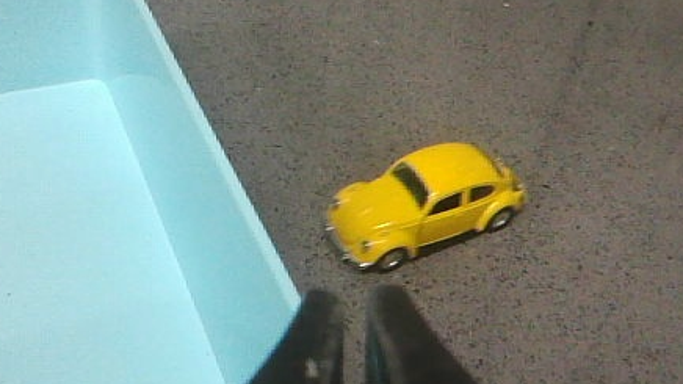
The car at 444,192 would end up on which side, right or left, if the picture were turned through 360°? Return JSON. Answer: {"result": "right"}
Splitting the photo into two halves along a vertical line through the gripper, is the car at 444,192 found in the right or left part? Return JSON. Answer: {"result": "right"}
